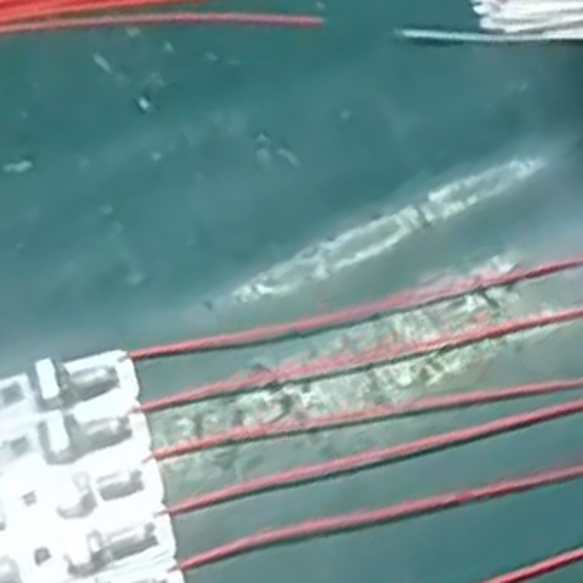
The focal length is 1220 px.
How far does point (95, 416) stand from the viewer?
33.3 cm

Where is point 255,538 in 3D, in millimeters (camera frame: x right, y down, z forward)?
(-10, 66, 328)

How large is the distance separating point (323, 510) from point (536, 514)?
0.188 feet

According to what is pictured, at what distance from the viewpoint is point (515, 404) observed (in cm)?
34.2

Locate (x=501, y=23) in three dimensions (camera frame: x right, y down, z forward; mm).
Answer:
(66, -85, 382)

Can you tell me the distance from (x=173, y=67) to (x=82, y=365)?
101 mm

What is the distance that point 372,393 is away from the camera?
344 mm

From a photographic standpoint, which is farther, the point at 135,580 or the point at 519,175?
the point at 519,175

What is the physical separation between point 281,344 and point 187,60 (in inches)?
3.84

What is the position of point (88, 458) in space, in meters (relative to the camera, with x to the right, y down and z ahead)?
(-0.055, 0.045, 0.331)

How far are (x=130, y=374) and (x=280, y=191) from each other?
7.2 cm

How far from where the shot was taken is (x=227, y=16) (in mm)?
384

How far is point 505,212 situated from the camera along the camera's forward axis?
0.365 metres

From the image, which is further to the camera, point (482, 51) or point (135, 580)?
point (482, 51)

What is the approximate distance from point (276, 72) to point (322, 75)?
1.4cm

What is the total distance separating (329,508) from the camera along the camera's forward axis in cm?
33.1

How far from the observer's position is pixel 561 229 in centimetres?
36.3

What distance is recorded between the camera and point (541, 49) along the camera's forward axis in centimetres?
37.9

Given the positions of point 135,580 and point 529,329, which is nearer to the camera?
point 135,580

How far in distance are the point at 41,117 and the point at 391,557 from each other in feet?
0.545

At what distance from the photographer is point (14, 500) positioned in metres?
0.328
